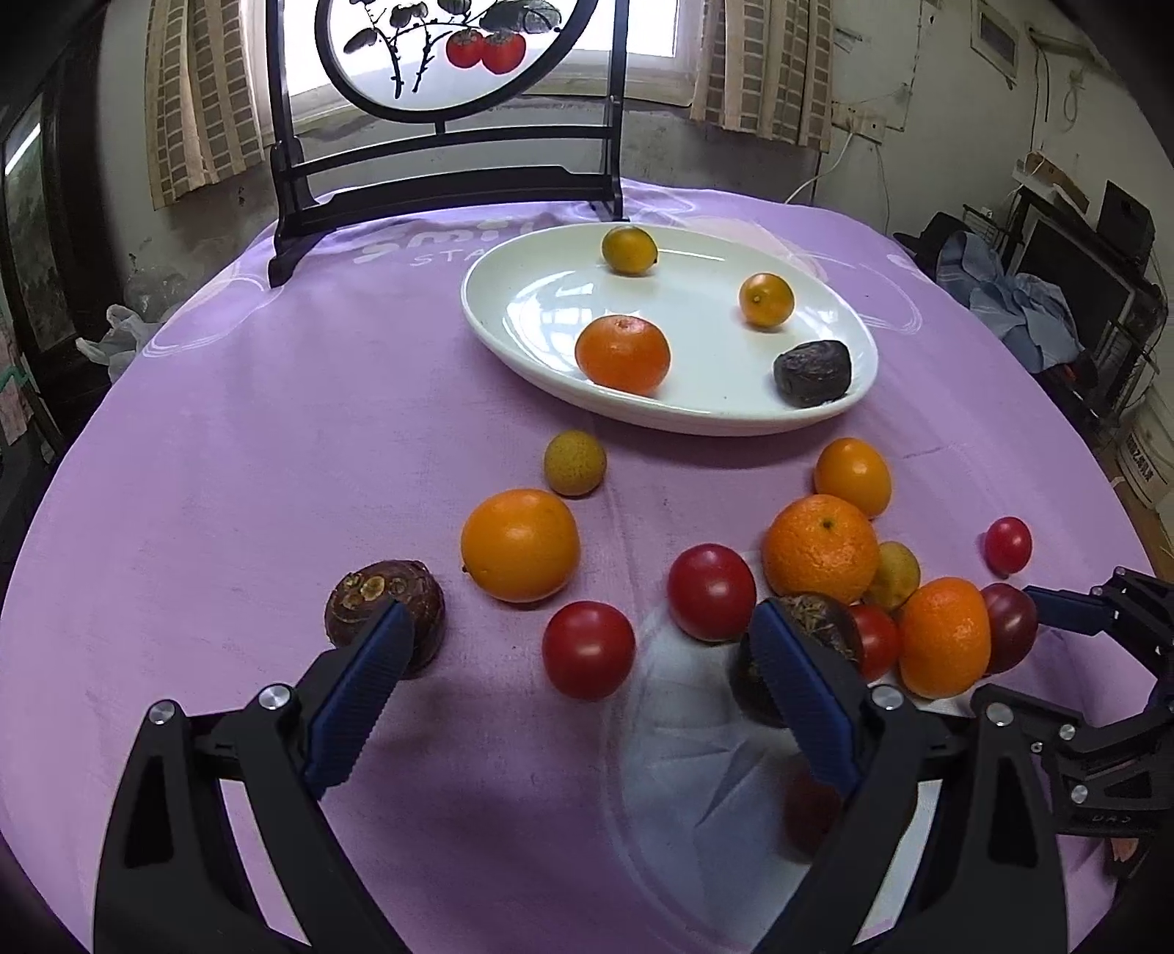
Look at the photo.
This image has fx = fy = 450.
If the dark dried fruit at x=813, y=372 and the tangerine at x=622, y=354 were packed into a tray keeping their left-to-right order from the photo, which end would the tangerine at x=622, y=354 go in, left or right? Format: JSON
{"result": "left"}
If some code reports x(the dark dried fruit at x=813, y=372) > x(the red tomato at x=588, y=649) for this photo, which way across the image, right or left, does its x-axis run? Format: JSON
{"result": "right"}
